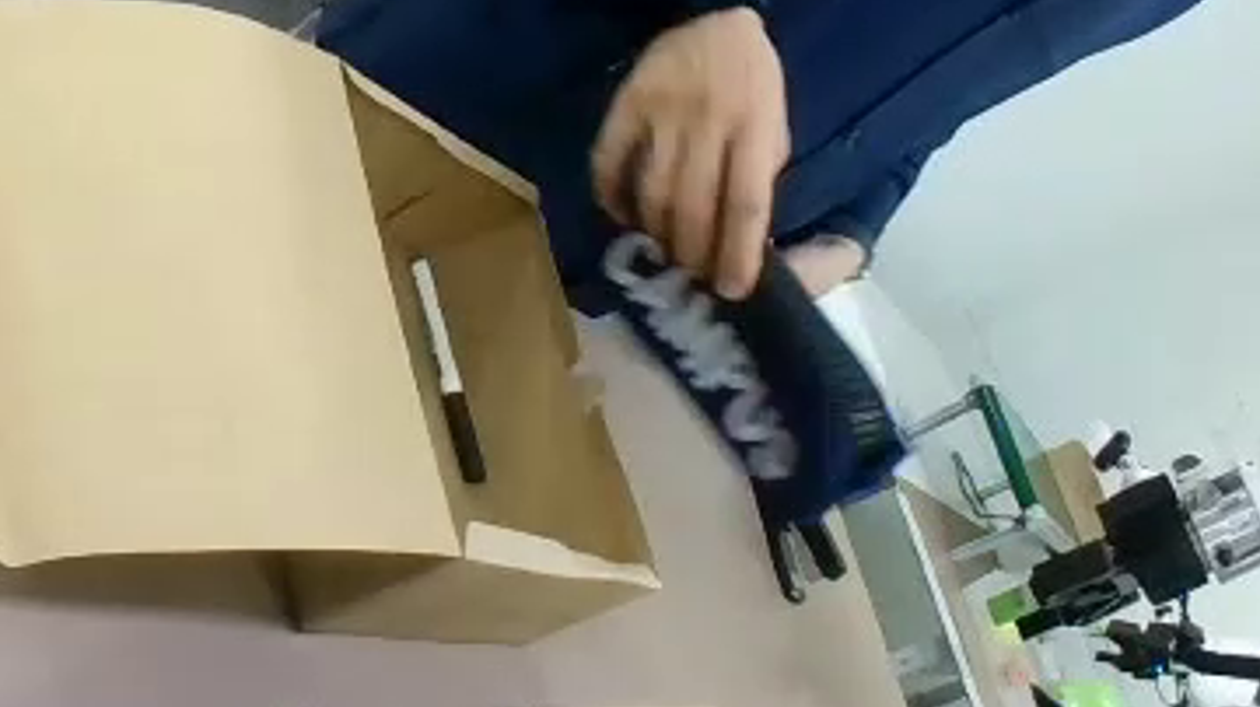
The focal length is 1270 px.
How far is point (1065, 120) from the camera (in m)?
3.210
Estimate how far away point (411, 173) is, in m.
0.650
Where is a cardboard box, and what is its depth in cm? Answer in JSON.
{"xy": [190, 208], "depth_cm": 44.5}
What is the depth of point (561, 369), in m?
0.684
